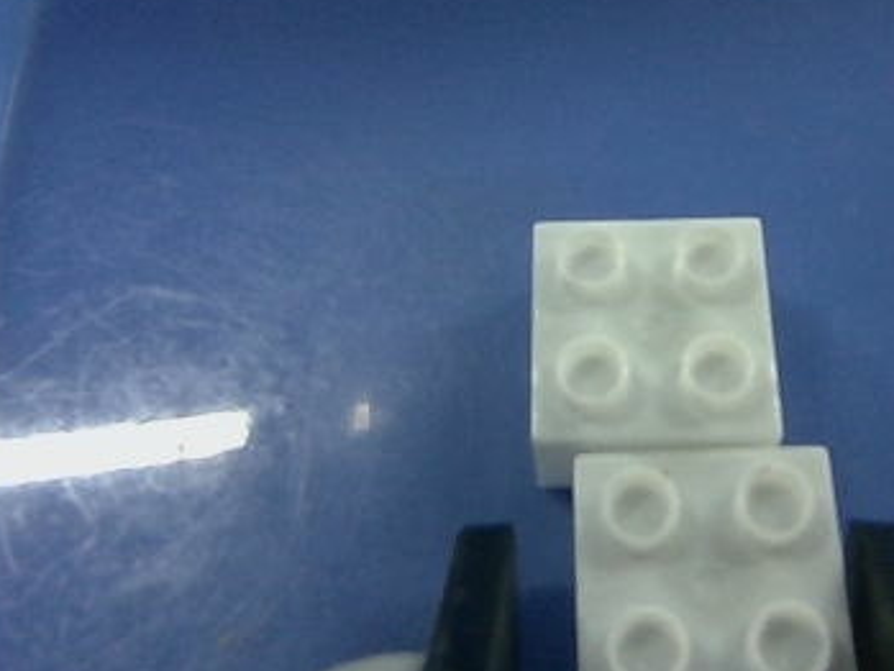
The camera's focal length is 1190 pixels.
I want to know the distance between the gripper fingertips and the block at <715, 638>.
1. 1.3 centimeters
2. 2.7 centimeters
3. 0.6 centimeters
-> 2
